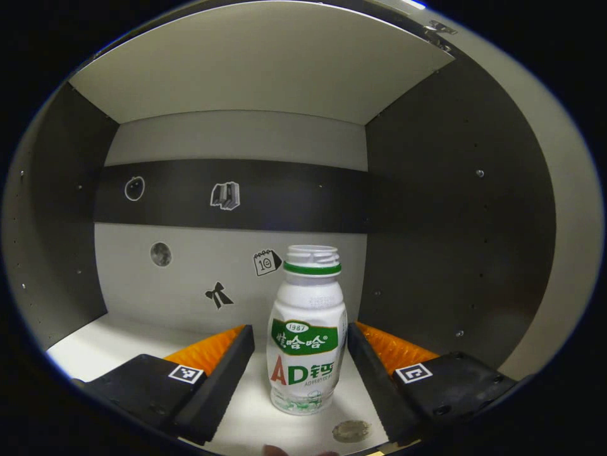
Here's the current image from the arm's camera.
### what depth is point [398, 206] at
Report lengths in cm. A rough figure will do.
25 cm

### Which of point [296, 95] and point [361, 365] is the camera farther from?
point [296, 95]

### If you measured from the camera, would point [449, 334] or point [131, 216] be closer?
point [449, 334]

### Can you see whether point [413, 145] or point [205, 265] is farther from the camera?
point [205, 265]

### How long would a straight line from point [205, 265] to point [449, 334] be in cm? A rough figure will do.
32 cm

